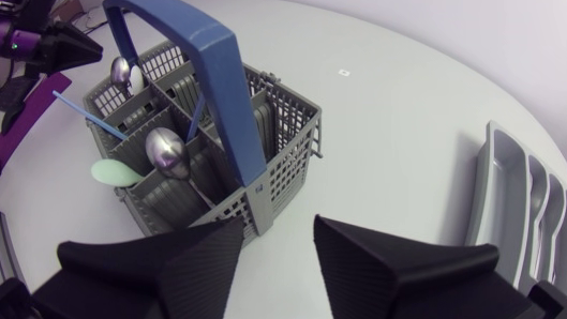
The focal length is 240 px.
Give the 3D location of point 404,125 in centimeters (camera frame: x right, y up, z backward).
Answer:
(17.9, 5.0, -32.8)

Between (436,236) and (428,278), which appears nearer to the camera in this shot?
(428,278)

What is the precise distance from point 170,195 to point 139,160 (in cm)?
5.2

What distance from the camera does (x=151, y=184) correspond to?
165 millimetres

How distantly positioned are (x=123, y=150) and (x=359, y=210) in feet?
0.805

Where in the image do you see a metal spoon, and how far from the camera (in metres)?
(165, 151), 0.161 metres

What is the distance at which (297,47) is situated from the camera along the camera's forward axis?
43.8 centimetres

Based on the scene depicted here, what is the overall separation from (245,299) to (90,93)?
277 millimetres

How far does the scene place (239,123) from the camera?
0.361 feet

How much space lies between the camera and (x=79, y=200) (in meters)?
0.257

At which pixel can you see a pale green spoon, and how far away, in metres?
[113, 170], 0.142 metres

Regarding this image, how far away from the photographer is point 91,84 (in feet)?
1.346

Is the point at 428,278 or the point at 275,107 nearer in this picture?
the point at 428,278

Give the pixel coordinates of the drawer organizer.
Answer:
(533, 207)

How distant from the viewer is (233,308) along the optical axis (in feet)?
0.659

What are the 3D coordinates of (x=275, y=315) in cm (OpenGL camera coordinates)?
(-0.7, -14.9, -19.8)

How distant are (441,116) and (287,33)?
0.346 m

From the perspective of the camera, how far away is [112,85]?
224 mm

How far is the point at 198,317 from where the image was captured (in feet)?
0.233

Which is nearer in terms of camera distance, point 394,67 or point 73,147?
point 73,147
